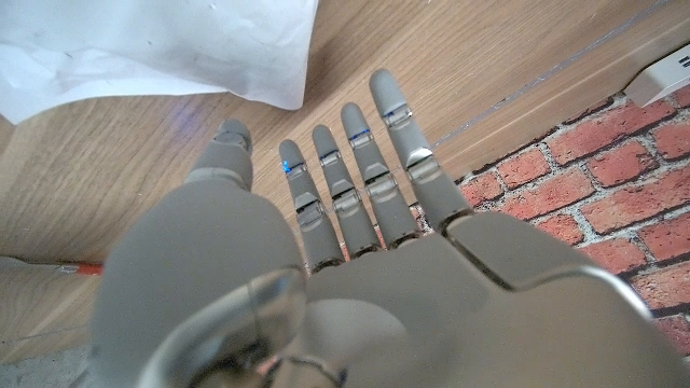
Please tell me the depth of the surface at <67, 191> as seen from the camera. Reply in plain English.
Its depth is about 190 mm.
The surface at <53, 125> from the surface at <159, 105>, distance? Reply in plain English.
Around 57 mm, point to point.
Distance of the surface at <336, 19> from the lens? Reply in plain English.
Roughly 149 mm from the viewpoint.
